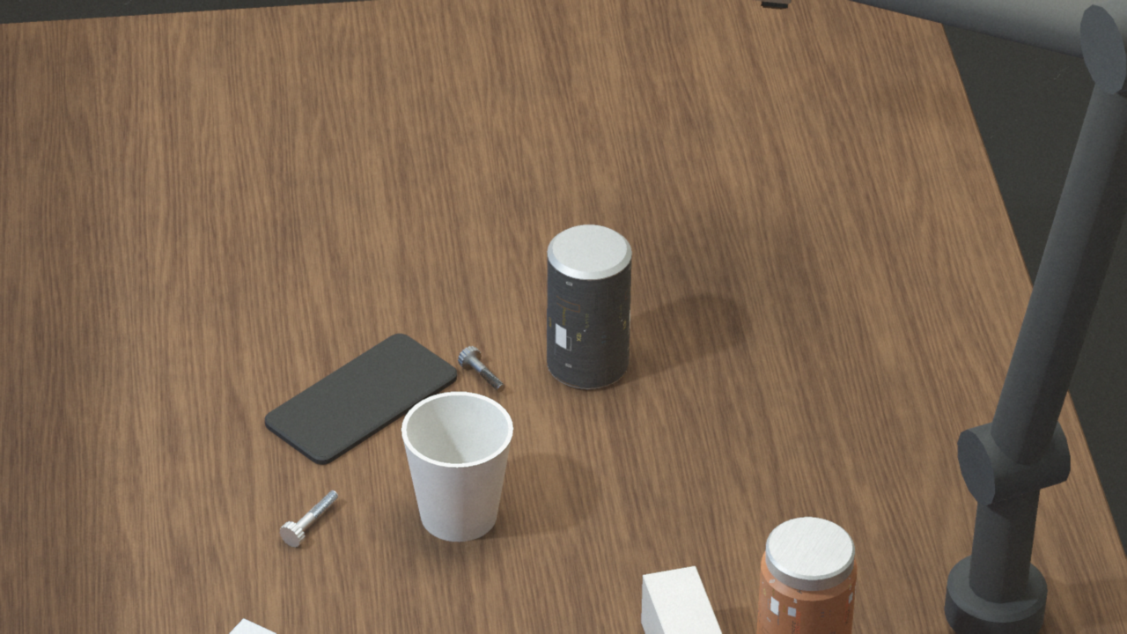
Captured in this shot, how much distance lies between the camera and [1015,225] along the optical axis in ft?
13.520

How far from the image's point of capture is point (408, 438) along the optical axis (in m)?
2.584

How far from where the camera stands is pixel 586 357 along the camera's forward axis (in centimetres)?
272.0

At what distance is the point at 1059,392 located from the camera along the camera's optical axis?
2365 millimetres

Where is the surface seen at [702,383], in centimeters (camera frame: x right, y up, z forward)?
(11.1, -5.3, 275.3)

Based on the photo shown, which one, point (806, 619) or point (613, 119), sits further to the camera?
point (613, 119)

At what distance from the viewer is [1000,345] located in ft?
9.156

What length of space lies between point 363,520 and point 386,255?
31.8 cm

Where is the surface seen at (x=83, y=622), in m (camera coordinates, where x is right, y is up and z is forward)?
(-0.355, -0.226, 2.547)

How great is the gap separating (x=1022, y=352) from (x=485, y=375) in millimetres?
546

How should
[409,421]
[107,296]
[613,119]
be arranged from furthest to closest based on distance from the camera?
[613,119]
[107,296]
[409,421]

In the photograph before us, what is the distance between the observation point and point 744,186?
294.6 cm

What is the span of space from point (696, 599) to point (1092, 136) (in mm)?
516

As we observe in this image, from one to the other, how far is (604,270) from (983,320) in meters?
0.346

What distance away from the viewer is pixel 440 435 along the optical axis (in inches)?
103.29

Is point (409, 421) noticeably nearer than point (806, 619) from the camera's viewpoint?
No

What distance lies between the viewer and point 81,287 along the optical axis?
283.8 centimetres

